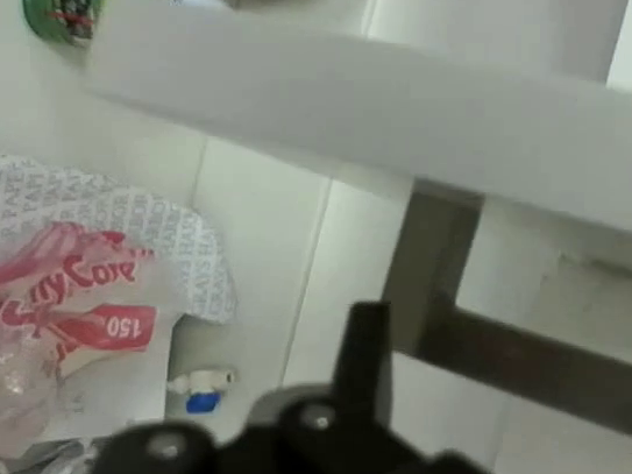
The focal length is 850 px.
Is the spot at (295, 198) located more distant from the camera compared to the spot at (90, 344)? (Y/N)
Y
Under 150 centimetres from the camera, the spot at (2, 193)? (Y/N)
Y
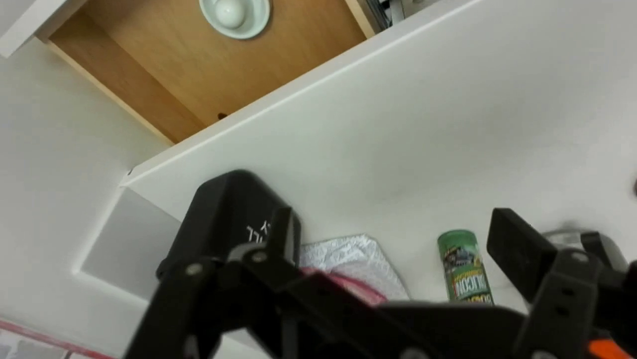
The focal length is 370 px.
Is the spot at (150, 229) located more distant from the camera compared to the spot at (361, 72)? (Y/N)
Y
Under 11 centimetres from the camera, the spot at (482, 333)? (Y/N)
Y
